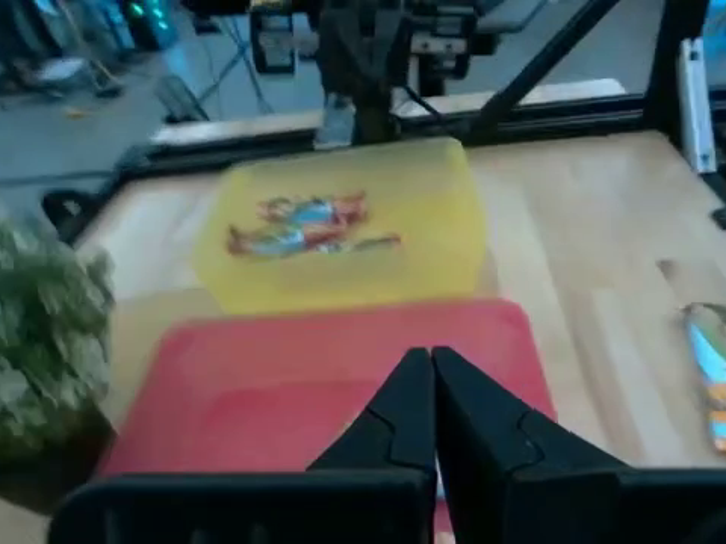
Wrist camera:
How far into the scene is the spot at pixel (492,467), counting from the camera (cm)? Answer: roughly 6.2 cm
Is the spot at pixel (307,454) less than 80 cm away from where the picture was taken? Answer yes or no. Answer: yes
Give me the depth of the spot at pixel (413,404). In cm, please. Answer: roughly 7.6 cm
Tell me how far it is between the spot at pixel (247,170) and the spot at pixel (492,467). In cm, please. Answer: roughly 55.5 cm
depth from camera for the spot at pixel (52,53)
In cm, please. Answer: roughly 396.6 cm
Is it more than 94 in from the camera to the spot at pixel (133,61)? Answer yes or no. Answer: yes
